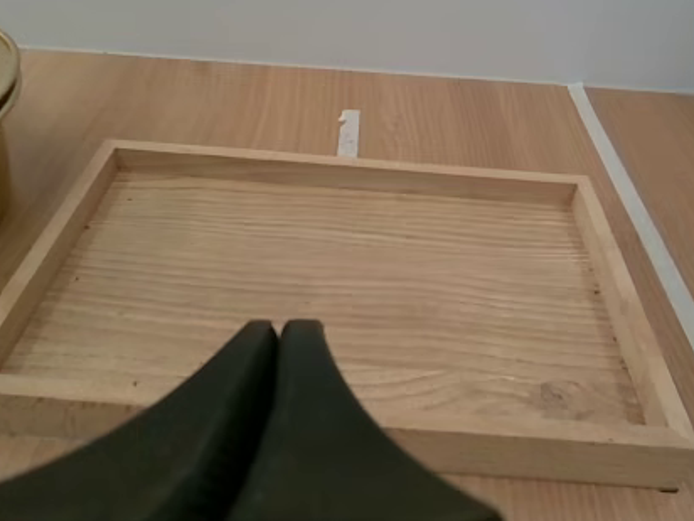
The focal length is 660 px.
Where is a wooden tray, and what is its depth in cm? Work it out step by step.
Pixel: (317, 285)
Endpoints: (9, 283), (652, 335)
Apparent size = √((652 − 9)² + (335 − 283)²) = 645 px
Actual size ≈ 26.0 cm
Distance = focal length × actual size / apparent size = 660 × 26.0 / 645 = 26.6 cm
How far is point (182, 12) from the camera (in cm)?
46.3
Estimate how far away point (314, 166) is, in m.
0.344
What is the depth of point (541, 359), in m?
0.266
